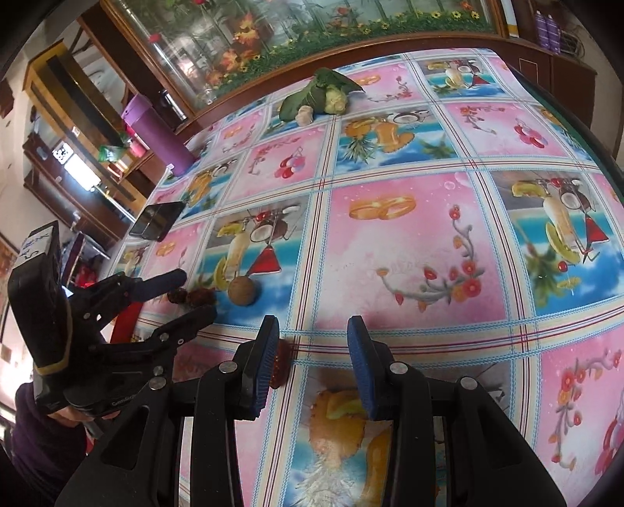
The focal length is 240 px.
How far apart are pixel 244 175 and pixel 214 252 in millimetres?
125

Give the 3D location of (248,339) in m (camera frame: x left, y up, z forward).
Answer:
(0.045, -0.058, 0.166)

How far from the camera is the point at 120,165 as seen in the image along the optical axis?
1375 millimetres

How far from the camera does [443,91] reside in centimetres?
24.1

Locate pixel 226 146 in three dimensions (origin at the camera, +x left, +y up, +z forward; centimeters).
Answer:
(16.6, 22.7, 41.7)

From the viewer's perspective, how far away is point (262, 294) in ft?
0.597

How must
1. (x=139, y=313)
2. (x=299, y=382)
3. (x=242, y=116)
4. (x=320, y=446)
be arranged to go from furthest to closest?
1. (x=242, y=116)
2. (x=139, y=313)
3. (x=299, y=382)
4. (x=320, y=446)

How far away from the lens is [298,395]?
5.11 inches

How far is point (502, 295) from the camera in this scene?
10.8 cm

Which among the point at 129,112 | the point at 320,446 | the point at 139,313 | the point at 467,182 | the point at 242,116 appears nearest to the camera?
the point at 320,446

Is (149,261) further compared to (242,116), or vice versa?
(242,116)

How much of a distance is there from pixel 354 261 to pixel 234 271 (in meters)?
0.109

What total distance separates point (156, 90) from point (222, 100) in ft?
1.886

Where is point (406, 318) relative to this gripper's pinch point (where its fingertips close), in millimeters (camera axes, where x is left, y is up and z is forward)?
(-55, 3, 0)

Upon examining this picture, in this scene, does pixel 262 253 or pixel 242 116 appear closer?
pixel 262 253

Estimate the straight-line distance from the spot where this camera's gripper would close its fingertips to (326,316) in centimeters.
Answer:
2.4

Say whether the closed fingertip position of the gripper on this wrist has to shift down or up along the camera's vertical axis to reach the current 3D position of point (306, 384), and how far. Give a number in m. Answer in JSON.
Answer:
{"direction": "down", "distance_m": 0.039}

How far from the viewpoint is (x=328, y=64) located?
819mm

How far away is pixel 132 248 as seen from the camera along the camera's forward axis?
0.371 m

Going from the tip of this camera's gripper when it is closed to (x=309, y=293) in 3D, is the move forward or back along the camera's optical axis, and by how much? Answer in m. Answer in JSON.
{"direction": "forward", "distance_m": 0.037}

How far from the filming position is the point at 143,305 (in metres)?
0.254

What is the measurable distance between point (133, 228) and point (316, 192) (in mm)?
408

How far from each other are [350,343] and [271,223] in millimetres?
145

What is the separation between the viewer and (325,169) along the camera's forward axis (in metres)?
0.232

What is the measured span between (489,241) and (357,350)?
0.116 metres

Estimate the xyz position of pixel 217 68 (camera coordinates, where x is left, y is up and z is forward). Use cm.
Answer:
(50.3, 104.4, 92.2)

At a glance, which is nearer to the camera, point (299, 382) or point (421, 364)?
point (421, 364)
